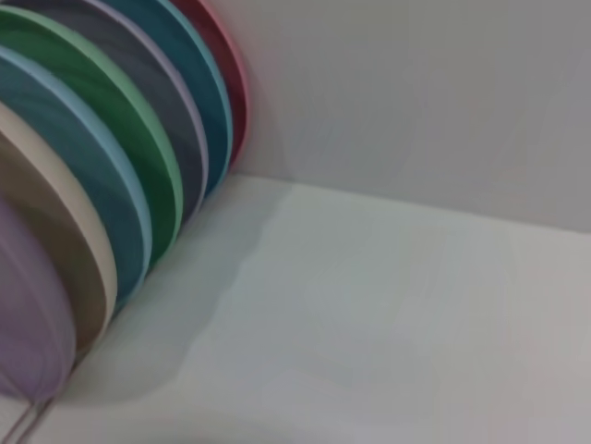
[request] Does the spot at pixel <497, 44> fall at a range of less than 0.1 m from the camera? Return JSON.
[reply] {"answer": false}
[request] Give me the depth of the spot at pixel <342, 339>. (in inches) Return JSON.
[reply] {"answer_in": 14.1}
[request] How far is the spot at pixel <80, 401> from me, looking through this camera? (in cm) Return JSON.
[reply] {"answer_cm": 34.5}
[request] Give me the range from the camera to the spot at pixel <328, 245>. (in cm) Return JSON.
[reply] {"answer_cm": 41.6}
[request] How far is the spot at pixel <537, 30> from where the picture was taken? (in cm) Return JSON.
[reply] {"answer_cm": 31.3}
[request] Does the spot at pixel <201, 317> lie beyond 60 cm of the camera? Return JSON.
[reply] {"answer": false}
